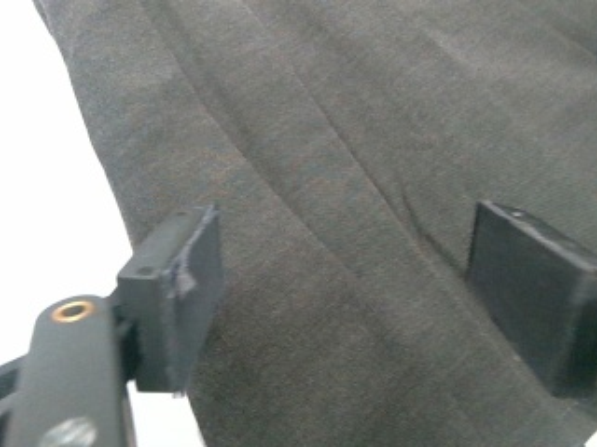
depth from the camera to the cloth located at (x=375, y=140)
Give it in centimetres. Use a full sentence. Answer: Looking through the camera, the cloth located at (x=375, y=140) is about 16.4 centimetres away.
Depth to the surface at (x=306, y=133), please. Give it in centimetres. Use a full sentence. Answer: From where the picture was taken, the surface at (x=306, y=133) is about 16.4 centimetres away.
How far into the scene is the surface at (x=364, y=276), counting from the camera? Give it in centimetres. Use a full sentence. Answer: The z-distance from the camera to the surface at (x=364, y=276) is 14.0 centimetres.
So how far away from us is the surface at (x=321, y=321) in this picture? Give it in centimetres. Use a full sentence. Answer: The surface at (x=321, y=321) is at a depth of 11.4 centimetres.
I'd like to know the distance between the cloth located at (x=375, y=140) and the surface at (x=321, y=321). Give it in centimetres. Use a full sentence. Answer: The segment joining the cloth located at (x=375, y=140) and the surface at (x=321, y=321) has a length of 8.3 centimetres.
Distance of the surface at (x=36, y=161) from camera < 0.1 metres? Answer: no
